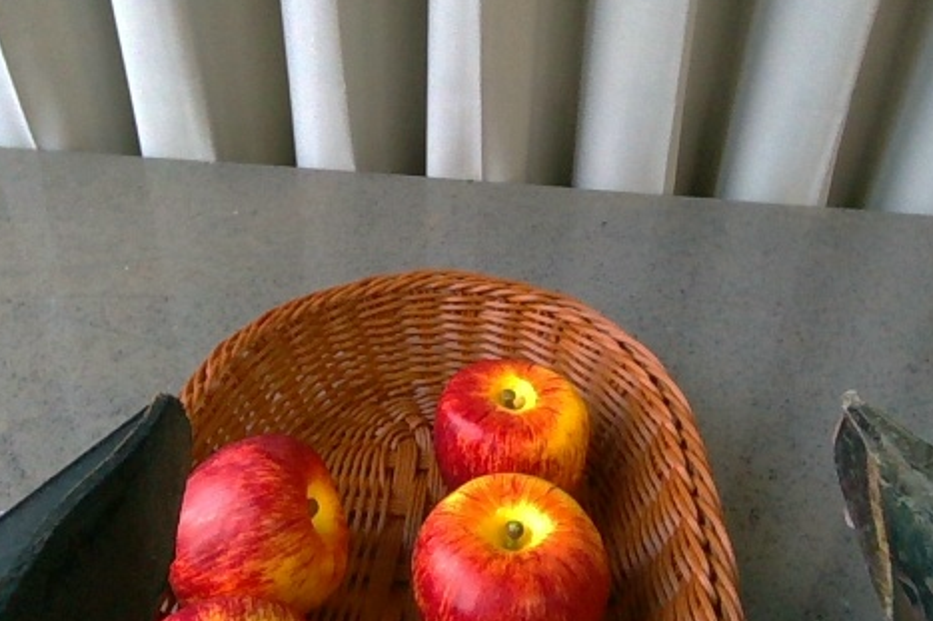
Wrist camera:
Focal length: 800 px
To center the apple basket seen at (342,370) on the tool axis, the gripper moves 5.7 centimetres left and 20.1 centimetres down.
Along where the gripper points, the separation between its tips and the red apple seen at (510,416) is 18.0 centimetres.
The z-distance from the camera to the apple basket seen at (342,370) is 43.4 centimetres.
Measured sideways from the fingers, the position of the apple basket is 5.7 centimetres left.
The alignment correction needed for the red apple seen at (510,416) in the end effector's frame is 2.5 centimetres right and 15.6 centimetres down.
